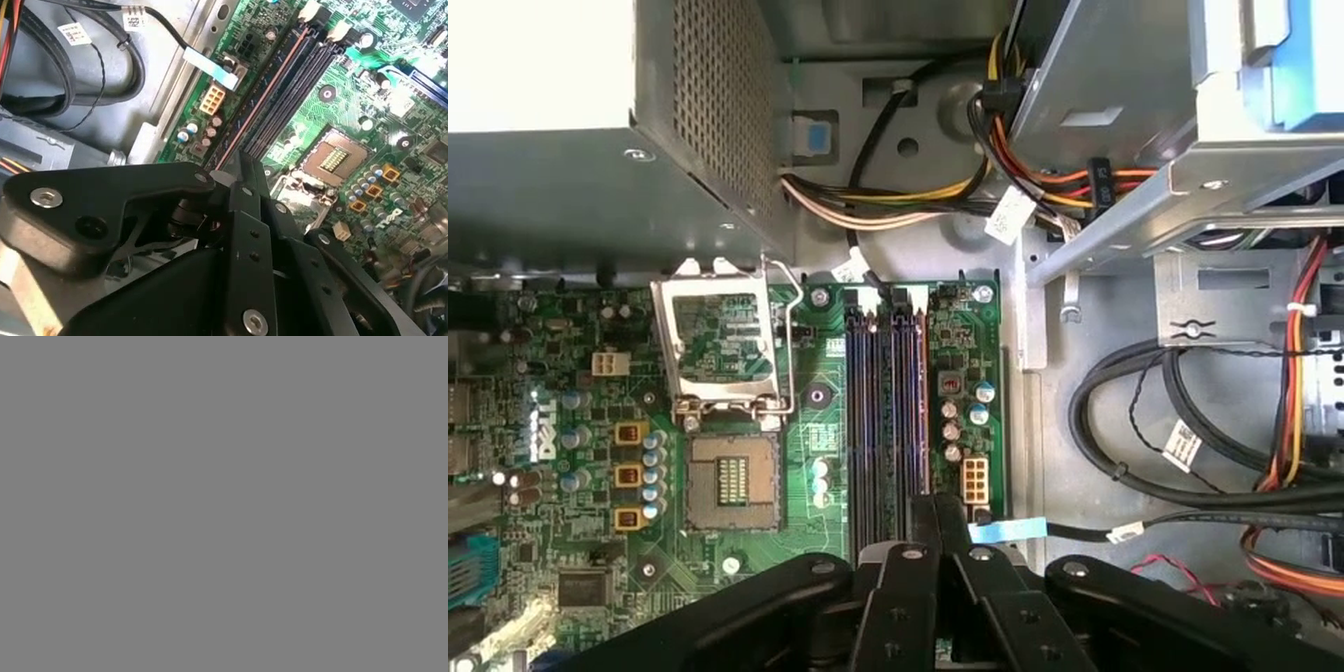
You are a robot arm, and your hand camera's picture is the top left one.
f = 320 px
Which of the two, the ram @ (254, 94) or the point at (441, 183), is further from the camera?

The point at (441, 183).

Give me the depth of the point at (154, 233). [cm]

Somewhere near 10.4cm.

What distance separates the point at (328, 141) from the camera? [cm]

Depth: 23.1cm.

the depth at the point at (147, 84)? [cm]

22.9cm or so.

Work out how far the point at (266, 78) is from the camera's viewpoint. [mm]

About 188mm from the camera.

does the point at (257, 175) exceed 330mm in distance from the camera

No

